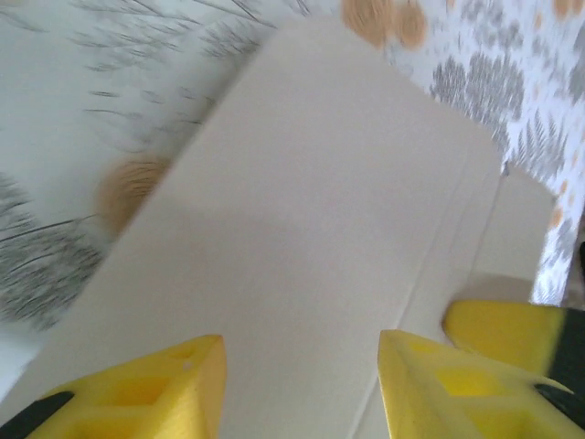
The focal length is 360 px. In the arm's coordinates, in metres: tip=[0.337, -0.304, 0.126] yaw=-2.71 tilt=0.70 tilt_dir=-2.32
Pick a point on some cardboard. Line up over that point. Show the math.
Cardboard: pixel (335, 203)
Spot straight below the gripper: (204, 281)
Offset right in the image ~ 0.060 m
Offset up in the image ~ 0.027 m
Image right, in the arm's axes = (cos(yaw), sin(yaw)) = (cos(-2.71), sin(-2.71)) = (-0.908, -0.418)
Image up, in the arm's axes = (-sin(yaw), cos(yaw)) = (0.418, -0.908)
Move = offset right * image right + offset up * image up = 0.060 * (-0.908, -0.418) + 0.027 * (0.418, -0.908) = (-0.043, -0.050) m
New position = tip + move = (0.337, -0.304) + (-0.043, -0.050) = (0.294, -0.354) m
Distance to move = sqrt((-0.043)**2 + (-0.050)**2) = 0.066 m
Already lined up (within 0.02 m)? 0.066 >= 0.02, so no
